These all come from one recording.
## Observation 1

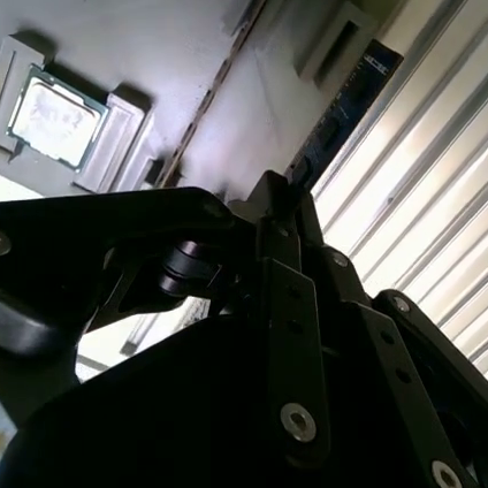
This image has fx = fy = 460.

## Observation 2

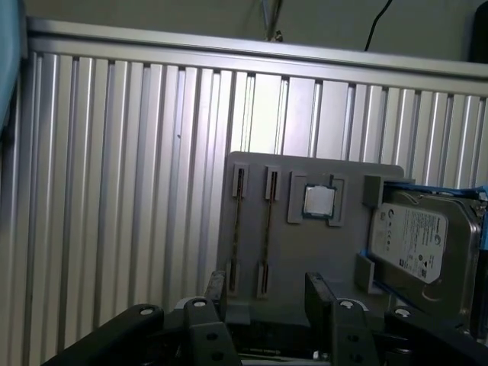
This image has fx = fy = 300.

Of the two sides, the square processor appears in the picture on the right.
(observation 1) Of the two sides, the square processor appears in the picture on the left.
